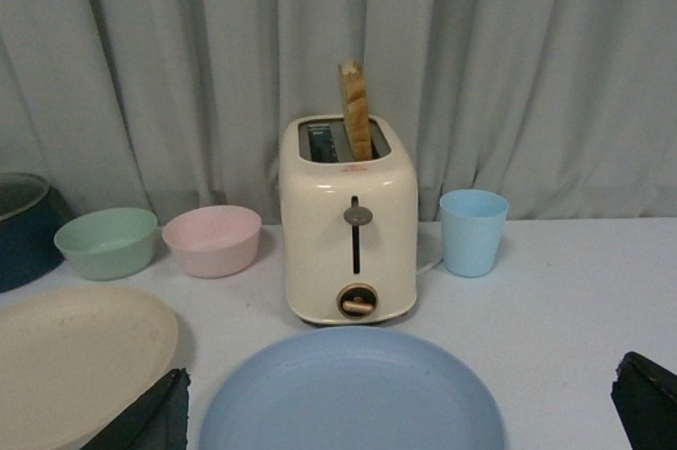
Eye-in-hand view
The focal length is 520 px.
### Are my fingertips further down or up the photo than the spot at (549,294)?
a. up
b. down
b.

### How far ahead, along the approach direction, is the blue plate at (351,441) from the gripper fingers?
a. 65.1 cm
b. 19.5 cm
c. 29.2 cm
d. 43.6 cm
b.

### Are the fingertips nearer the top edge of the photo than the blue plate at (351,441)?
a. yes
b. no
a.

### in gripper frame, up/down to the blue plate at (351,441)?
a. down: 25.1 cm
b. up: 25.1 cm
a.

